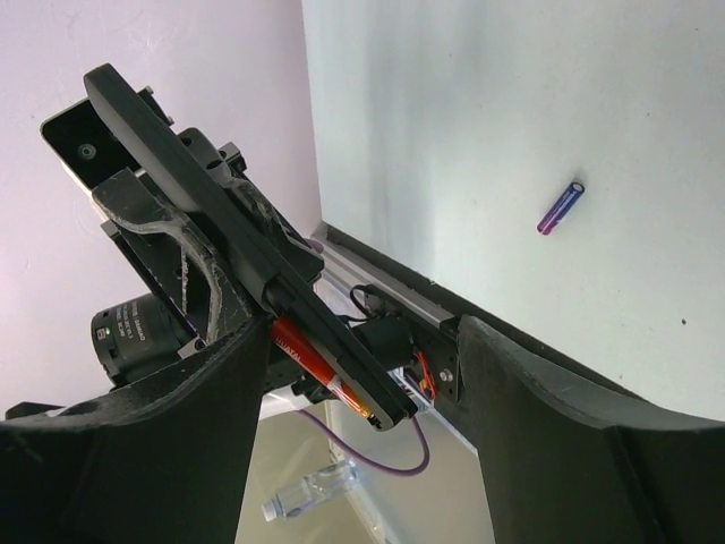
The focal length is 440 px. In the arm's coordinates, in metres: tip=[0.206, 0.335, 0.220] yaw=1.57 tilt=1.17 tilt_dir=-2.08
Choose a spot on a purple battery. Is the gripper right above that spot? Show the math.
Purple battery: pixel (574, 189)
Going straight down, the gripper lands at: (363, 325)
Offset right in the picture ≈ -0.078 m (as if seen from straight overhead; perspective puts the point's pixel right of the landing spot)
Offset up in the picture ≈ 0.009 m
Picture right, in the arm's axes = (cos(yaw), sin(yaw)) = (cos(1.57), sin(1.57)) = (0.001, 1.000)
Picture up, in the arm's axes = (-sin(yaw), cos(yaw)) = (-1.000, 0.001)
Move = offset right × picture right + offset up × picture up = -0.078 × (0.001, 1.000) + 0.009 × (-1.000, 0.001) = (-0.009, -0.078) m
Target = tip + move = (0.206, 0.335) + (-0.009, -0.078) = (0.197, 0.257) m
Length of the move = √((-0.009)² + (-0.078)²) = 0.079 m
Lined up (within 0.02 m)? 0.079 ≥ 0.02, so no
